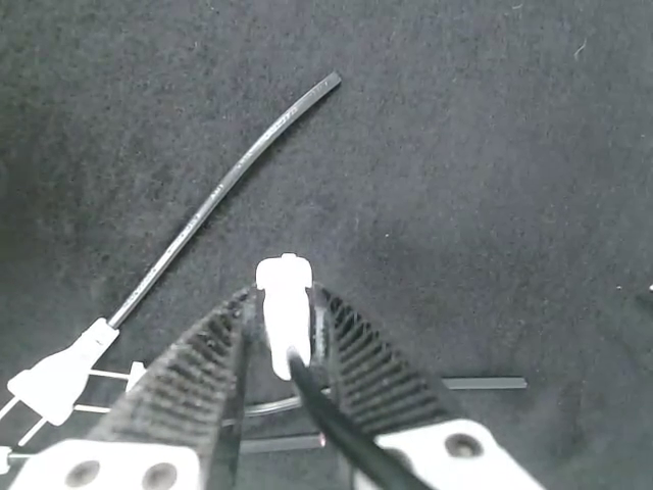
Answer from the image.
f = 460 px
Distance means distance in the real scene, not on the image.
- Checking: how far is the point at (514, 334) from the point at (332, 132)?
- Measured point to point, the point at (514, 334) and the point at (332, 132) are 116 mm apart.
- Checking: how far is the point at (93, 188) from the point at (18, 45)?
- Measured point to point, the point at (93, 188) and the point at (18, 45) are 56 mm apart.
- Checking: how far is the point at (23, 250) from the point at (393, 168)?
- Measured point to point, the point at (23, 250) and the point at (393, 168) are 145 mm apart.
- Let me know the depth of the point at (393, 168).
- The point at (393, 168) has a depth from the camera of 187 mm.
